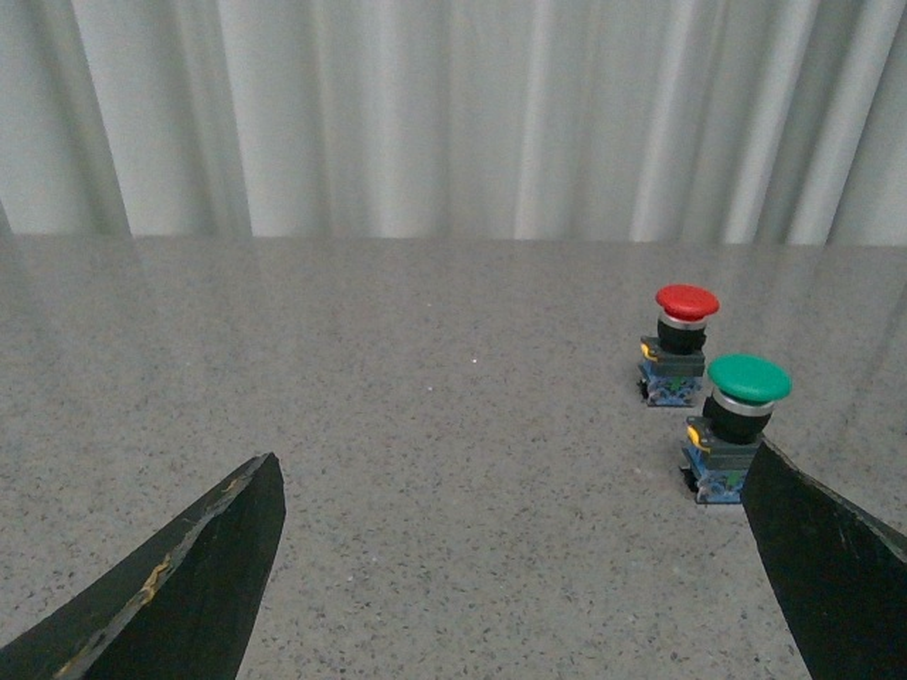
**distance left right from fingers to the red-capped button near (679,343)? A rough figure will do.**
right by 136 mm

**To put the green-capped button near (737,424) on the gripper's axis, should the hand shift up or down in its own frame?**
down

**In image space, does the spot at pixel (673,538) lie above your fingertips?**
no

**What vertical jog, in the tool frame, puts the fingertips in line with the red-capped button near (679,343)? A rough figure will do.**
down by 108 mm

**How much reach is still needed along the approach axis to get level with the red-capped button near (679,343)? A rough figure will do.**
236 mm

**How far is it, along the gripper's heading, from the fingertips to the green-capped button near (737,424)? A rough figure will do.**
143 mm

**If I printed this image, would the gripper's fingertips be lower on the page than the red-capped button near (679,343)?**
yes

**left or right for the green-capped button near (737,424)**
right

